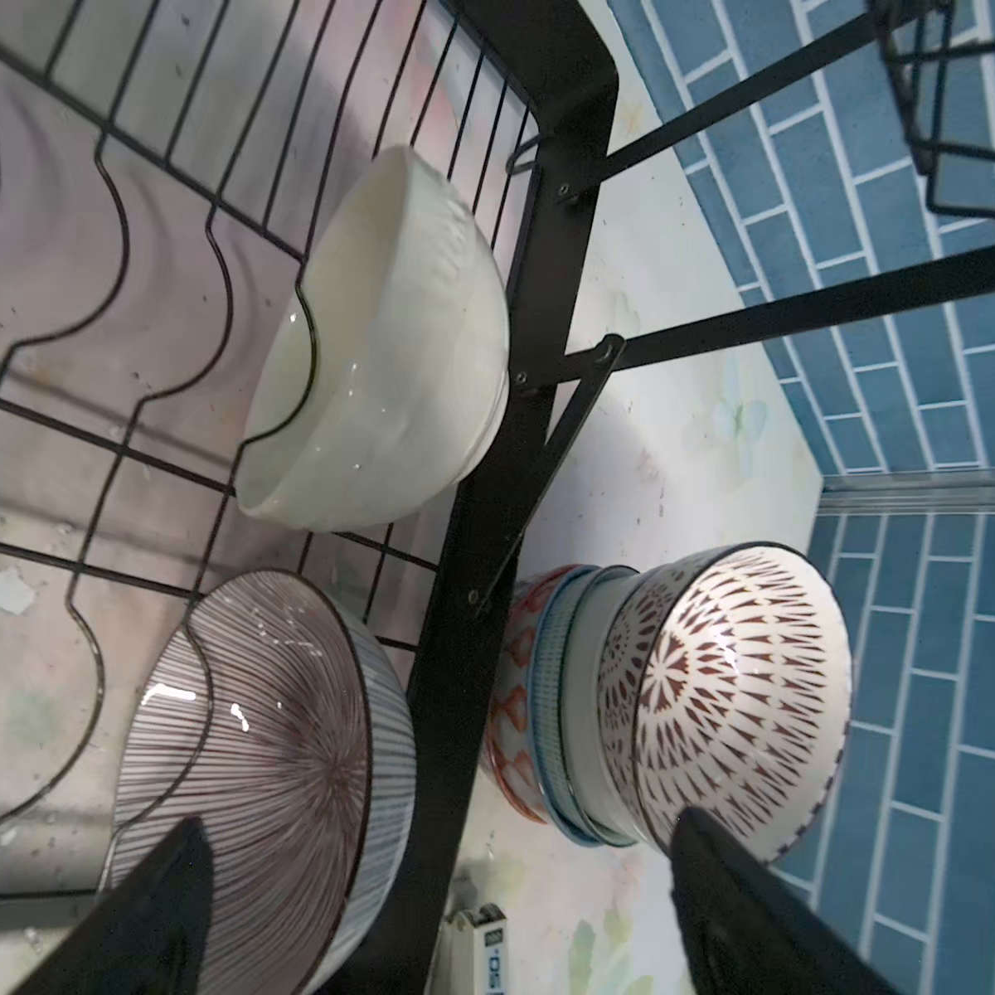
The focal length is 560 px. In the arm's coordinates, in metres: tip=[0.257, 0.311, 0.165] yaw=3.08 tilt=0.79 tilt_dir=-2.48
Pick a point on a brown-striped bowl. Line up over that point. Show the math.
Brown-striped bowl: at (262, 757)
Going straight down, the gripper lands at: (209, 681)
Error right in the image ≈ 0.016 m
Error up in the image ≈ -0.025 m
Image right, in the arm's axes = (cos(yaw), sin(yaw)) = (cos(3.08), sin(3.08)) = (-0.998, 0.062)
Image up, in the arm's axes = (-sin(yaw), cos(yaw)) = (-0.062, -0.998)
Move = error right * image right + error up * image up = 0.016 * (-0.998, 0.062) + (-0.025) * (-0.062, -0.998) = (-0.014, 0.026) m
Target = tip + move = (0.257, 0.311) + (-0.014, 0.026) = (0.243, 0.337) m
Distance to move = sqrt((-0.014)^2 + 0.026^2) = 0.030 m
Lined up before the move (within 0.02 m)? 0.030 >= 0.02, so no
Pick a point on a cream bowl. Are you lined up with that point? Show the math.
Cream bowl: at (382, 361)
Going straight down, the gripper lands at: (209, 681)
Error right in the image ≈ 0.015 m
Error up in the image ≈ 0.087 m
Image right, in the arm's axes = (cos(yaw), sin(yaw)) = (cos(3.08), sin(3.08)) = (-0.998, 0.062)
Image up, in the arm's axes = (-sin(yaw), cos(yaw)) = (-0.062, -0.998)
Move = error right * image right + error up * image up = 0.015 * (-0.998, 0.062) + 0.087 * (-0.062, -0.998) = (-0.020, -0.086) m
Target = tip + move = (0.257, 0.311) + (-0.020, -0.086) = (0.237, 0.225) m
Distance to move = sqrt((-0.020)^2 + (-0.086)^2) = 0.088 m
Lined up (within 0.02 m)? 0.088 >= 0.02, so no
